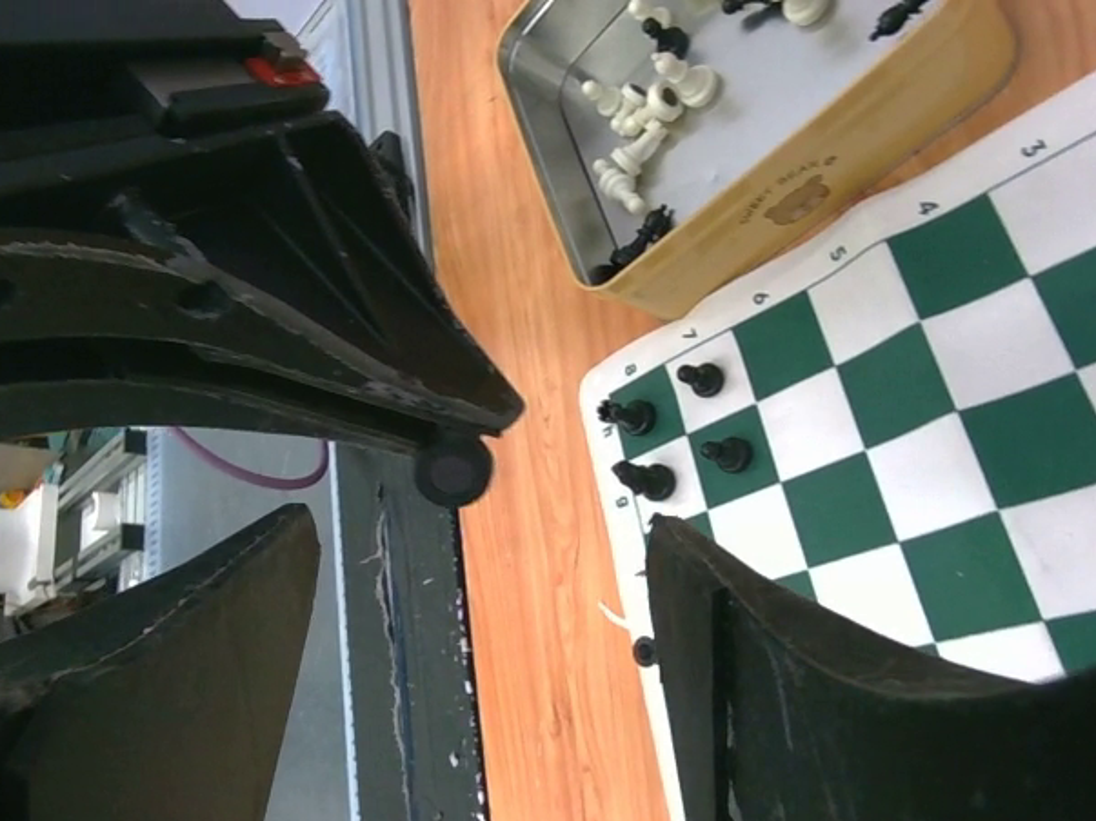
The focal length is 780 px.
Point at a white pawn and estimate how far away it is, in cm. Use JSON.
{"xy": [697, 80], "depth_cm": 37.0}
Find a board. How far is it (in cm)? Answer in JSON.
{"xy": [1002, 358], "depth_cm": 27.1}
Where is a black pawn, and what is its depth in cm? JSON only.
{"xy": [729, 453], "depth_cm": 33.6}
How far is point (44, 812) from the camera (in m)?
0.064
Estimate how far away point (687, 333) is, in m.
0.366
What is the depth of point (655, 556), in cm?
13.7
